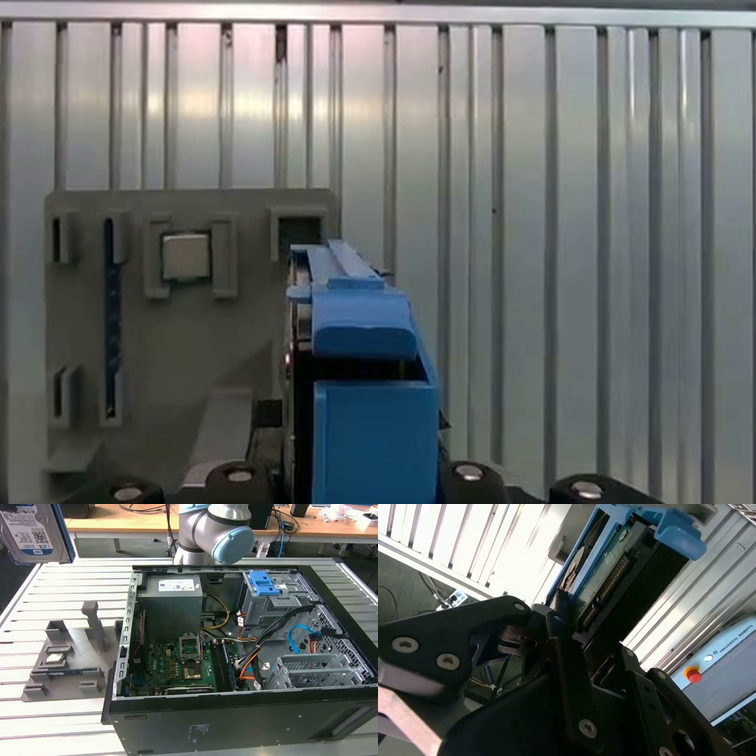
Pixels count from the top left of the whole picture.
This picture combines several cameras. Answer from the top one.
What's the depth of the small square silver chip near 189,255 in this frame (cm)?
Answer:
45.5 cm, roughly.
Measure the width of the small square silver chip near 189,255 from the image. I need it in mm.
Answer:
Just about 33 mm.
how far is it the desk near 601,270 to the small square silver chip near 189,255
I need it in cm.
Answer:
That's roughly 30.2 cm.
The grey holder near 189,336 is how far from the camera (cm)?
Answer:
Roughly 46.5 cm.
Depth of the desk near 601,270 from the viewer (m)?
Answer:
About 0.484 m from the camera.
